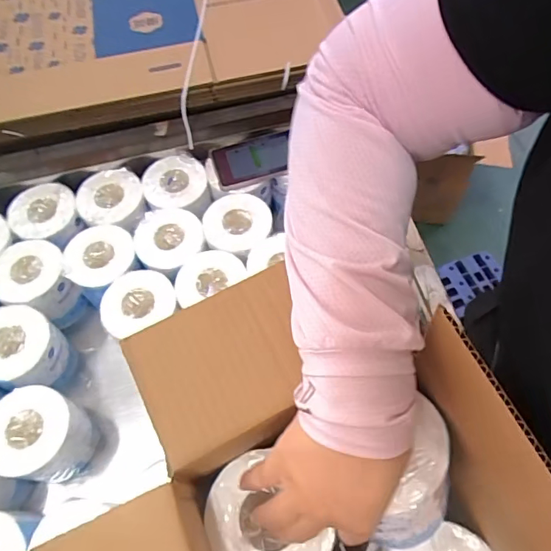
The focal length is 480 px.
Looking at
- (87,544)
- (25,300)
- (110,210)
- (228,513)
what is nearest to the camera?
(87,544)

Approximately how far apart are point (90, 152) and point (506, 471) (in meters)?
0.644

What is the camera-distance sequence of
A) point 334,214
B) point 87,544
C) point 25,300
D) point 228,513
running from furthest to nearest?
1. point 25,300
2. point 228,513
3. point 87,544
4. point 334,214

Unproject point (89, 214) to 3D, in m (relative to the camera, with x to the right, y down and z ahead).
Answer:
(-0.273, -0.091, 0.696)

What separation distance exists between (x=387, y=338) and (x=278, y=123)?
1.768 feet

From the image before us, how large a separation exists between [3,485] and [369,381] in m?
0.492

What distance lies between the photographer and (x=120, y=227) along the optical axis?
685 millimetres

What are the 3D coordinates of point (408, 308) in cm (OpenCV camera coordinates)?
(8.1, 2.0, 29.1)

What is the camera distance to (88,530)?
0.323m

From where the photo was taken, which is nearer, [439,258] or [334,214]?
[334,214]

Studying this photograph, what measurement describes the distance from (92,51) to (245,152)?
0.918 ft

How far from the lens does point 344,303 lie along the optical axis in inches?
11.10

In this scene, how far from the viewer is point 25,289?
64.0cm

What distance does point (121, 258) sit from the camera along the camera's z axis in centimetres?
66.5

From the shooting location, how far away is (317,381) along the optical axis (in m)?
0.294

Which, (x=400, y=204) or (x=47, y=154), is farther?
(x=47, y=154)

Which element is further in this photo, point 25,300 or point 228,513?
point 25,300

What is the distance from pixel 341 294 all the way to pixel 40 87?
24.96 inches

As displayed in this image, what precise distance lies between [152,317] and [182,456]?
1.022 ft

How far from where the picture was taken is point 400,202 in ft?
0.963

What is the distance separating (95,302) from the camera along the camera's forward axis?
28.58 inches

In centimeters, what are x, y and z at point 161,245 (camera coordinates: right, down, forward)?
(-16.0, -4.3, 66.9)

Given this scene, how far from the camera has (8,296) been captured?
638 millimetres
